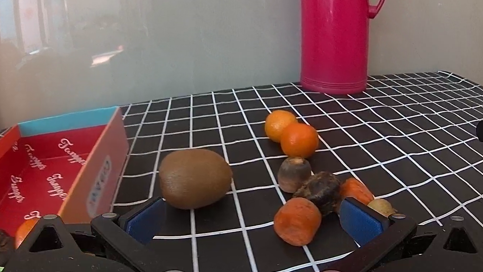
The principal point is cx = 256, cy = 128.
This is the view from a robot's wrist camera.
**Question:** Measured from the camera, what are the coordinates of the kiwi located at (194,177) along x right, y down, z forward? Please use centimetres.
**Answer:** (-4.4, 3.2, 19.7)

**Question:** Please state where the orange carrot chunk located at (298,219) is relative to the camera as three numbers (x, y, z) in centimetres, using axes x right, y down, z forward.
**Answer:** (2.9, 5.5, 16.6)

